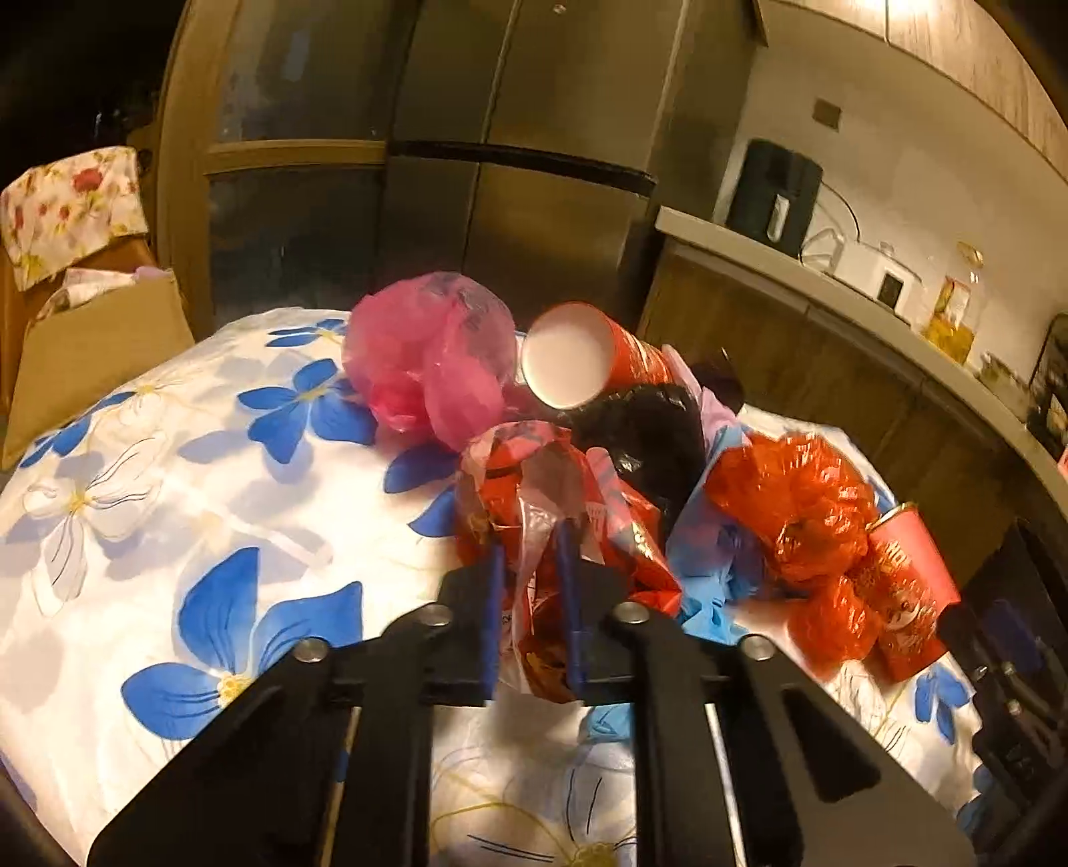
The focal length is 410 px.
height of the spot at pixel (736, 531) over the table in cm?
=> 4.4
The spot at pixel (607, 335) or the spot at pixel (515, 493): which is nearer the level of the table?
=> spot at pixel (515, 493)
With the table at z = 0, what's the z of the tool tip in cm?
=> 3.7
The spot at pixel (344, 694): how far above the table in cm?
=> 5.5
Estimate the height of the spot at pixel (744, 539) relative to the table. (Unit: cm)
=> 4.2
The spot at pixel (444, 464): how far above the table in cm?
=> 0.0
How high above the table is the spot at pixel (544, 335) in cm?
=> 6.7
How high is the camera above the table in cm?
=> 13.5
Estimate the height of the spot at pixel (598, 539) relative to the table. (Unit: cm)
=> 5.5
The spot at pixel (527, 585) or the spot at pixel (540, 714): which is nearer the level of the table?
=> spot at pixel (540, 714)
